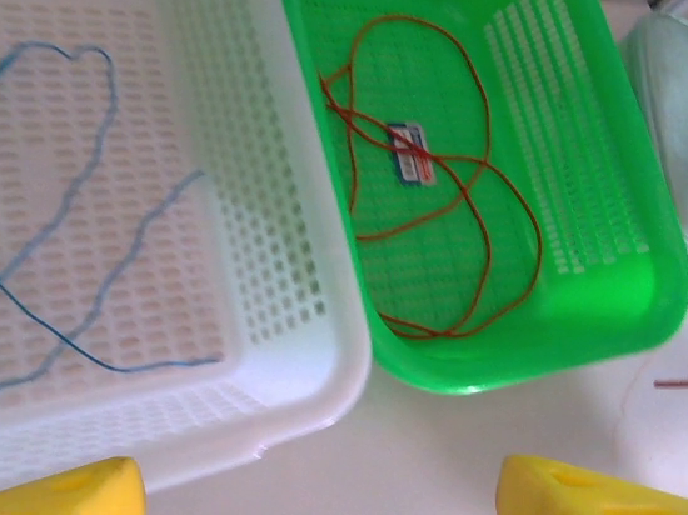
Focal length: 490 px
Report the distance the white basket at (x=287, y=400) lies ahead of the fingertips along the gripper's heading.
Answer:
10.6 cm
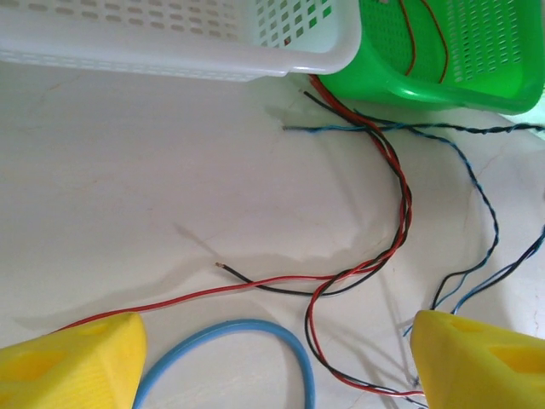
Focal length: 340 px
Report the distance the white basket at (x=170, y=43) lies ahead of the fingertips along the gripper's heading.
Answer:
11.5 cm
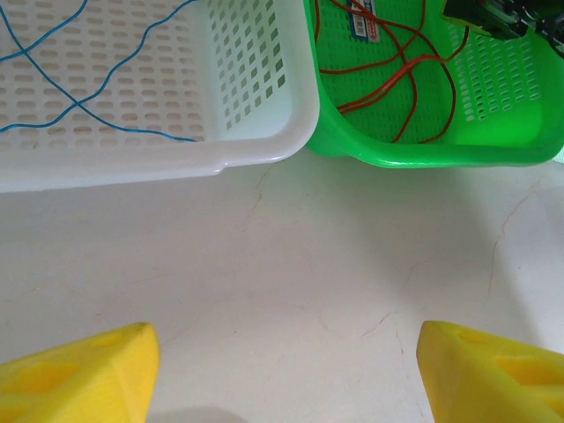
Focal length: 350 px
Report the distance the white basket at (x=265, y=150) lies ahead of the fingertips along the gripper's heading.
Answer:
10.8 cm
